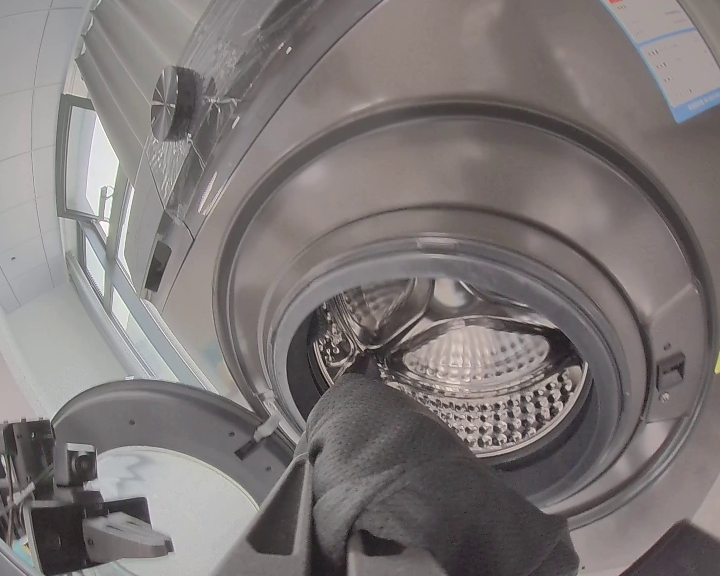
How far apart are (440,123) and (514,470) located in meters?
0.348

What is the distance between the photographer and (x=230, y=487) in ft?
0.799

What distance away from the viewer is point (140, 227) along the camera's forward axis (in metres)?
0.237

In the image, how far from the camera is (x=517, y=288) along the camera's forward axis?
13.0cm

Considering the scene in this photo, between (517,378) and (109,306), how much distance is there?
394.5cm

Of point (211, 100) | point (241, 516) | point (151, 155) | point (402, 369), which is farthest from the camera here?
point (402, 369)

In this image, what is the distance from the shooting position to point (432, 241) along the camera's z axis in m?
0.142

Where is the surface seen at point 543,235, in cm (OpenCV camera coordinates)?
(9.5, -2.9, 12.1)

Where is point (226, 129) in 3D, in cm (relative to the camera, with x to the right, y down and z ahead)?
(-8.5, -11.0, 14.7)

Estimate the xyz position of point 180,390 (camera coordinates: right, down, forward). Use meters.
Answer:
(-0.218, 0.123, 0.253)

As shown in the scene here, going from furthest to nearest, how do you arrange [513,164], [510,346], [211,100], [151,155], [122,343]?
[122,343], [510,346], [151,155], [211,100], [513,164]

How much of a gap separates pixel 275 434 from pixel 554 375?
1.582 ft

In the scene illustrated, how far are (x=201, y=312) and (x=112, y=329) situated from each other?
3643 mm

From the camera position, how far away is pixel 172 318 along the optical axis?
11.87 inches

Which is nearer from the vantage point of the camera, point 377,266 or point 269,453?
point 377,266

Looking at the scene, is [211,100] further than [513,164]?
Yes

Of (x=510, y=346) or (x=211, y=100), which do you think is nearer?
(x=211, y=100)

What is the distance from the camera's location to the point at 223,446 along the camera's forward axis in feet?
0.817

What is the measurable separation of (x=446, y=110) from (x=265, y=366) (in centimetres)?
27.5

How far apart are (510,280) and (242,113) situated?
0.606ft

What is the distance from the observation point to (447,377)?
1.720ft

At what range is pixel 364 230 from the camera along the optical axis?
0.159 metres

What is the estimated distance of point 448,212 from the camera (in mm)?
137
